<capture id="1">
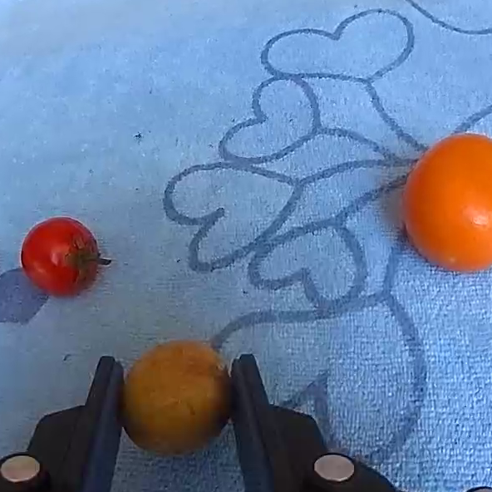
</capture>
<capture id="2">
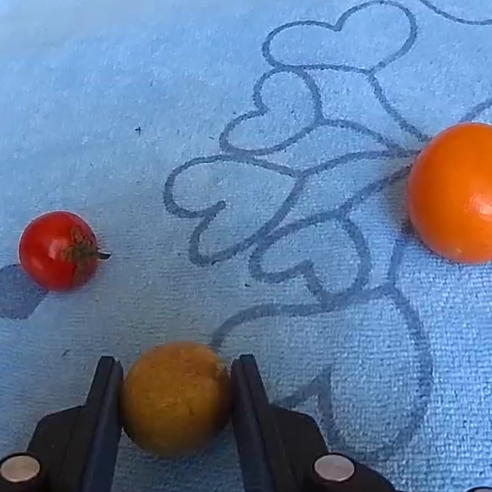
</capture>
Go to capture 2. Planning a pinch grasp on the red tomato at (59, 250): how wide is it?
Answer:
About 2.8cm.
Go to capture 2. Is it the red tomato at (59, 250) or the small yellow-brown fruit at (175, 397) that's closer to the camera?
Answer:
The small yellow-brown fruit sits closer.
